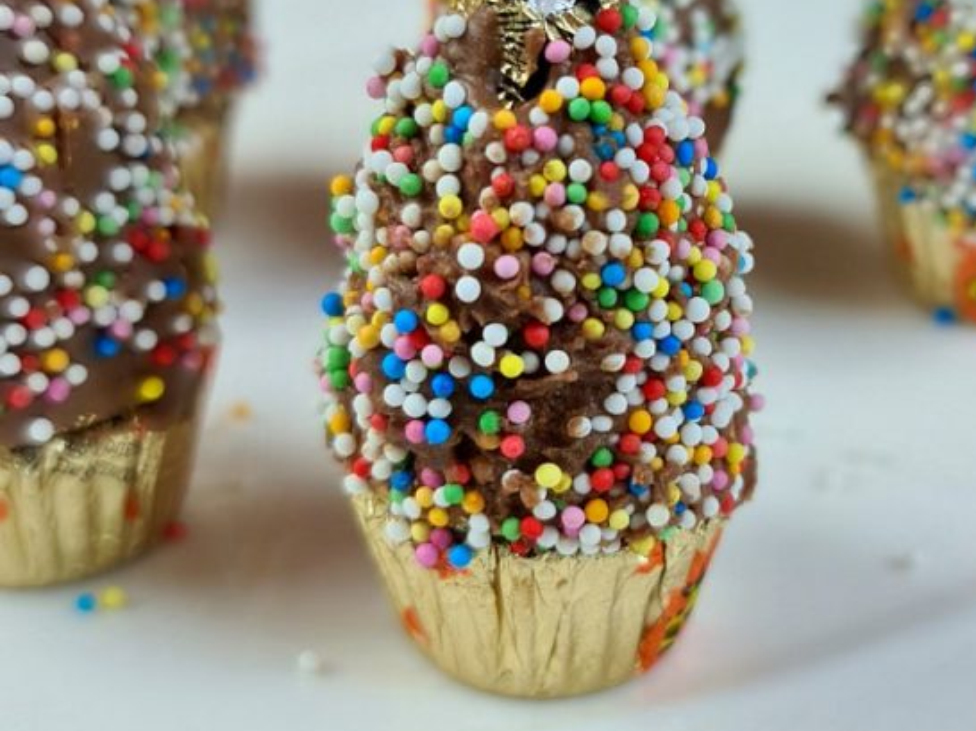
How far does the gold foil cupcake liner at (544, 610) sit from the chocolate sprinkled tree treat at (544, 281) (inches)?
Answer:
1.0 inches.
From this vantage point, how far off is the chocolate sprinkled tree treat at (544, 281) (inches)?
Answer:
8.6 inches.
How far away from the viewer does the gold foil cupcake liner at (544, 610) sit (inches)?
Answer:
9.0 inches.
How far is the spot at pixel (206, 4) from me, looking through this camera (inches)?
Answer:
11.4 inches.
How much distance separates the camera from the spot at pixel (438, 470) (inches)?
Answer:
8.8 inches.
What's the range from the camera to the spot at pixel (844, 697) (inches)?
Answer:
9.3 inches.
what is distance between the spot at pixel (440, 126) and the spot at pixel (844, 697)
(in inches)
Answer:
2.2 inches.
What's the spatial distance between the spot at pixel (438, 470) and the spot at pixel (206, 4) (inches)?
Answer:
3.1 inches.
